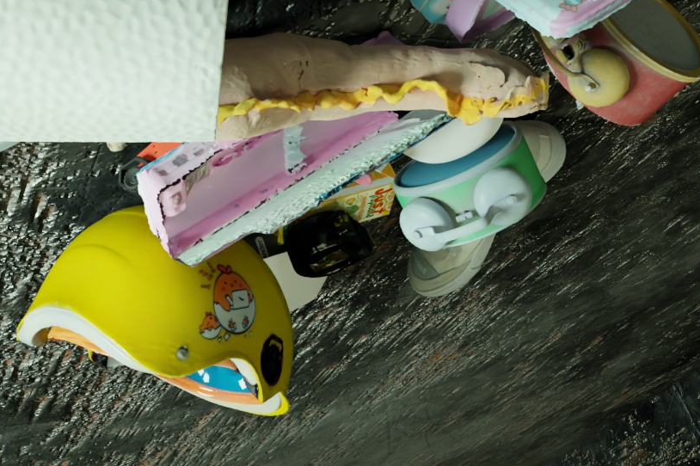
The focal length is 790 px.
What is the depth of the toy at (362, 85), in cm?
49.5
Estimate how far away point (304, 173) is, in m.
0.530
